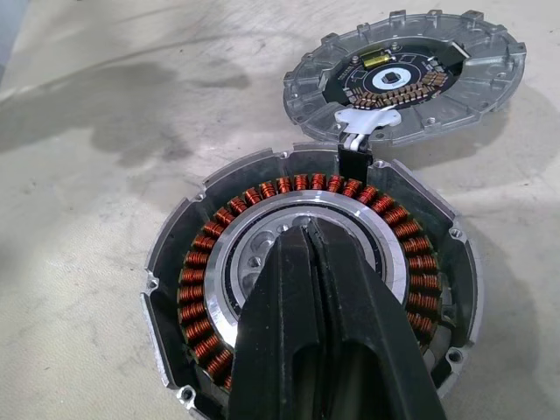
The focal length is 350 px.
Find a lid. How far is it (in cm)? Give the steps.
Pixel: (440, 69)
Endpoints: (286, 110), (522, 42)
Size in pixels = √((522 - 286)² + (110 - 42)²) = 246 px
Actual size ≈ 9.3 cm
Distance = focal length × actual size / size in pixels = 350 × 9.3 / 246 = 13.2 cm
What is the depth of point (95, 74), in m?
0.26
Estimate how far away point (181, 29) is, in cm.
28.0
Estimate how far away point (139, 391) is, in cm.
11.4
